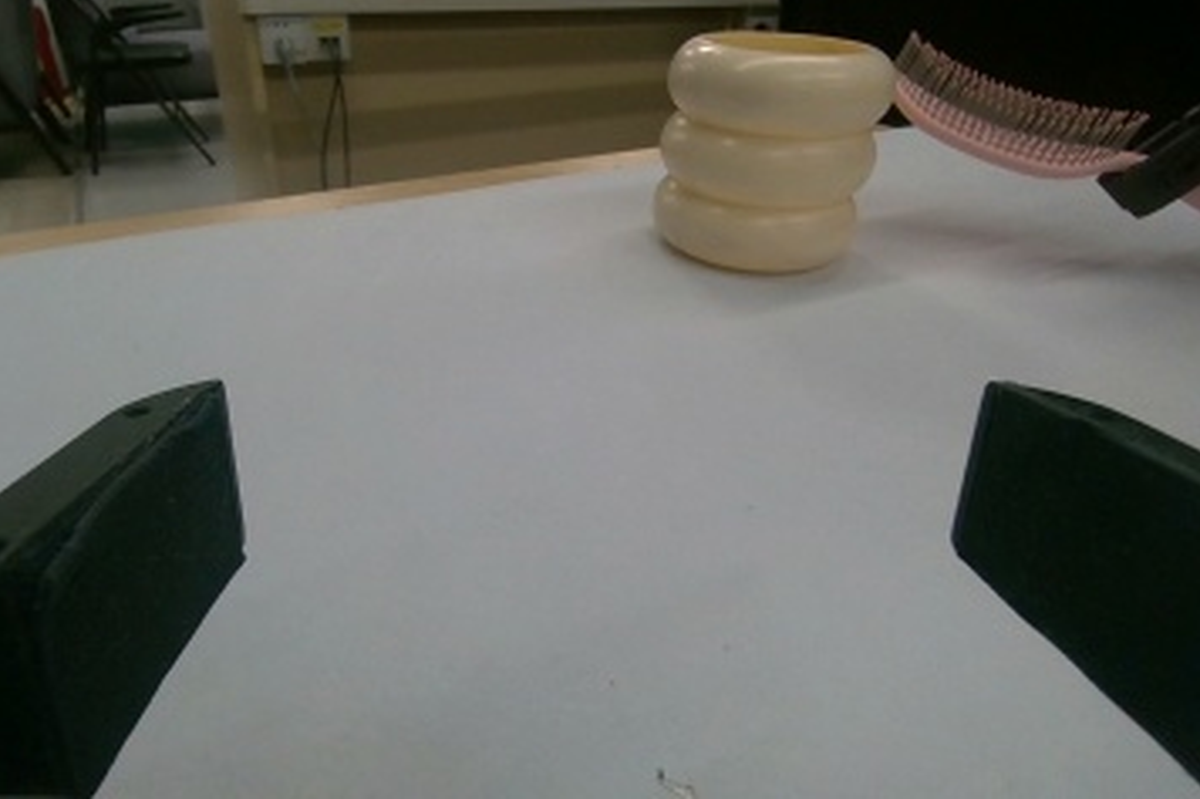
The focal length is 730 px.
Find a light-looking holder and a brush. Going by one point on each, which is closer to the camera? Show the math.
Light-looking holder: pixel (770, 150), depth: about 32.7 cm
Brush: pixel (1019, 119), depth: about 36.9 cm
Comparison: 32.7 < 36.9
Closer to the camera: light-looking holder
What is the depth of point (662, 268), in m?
0.370
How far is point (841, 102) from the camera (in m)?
0.314
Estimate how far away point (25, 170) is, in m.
2.938
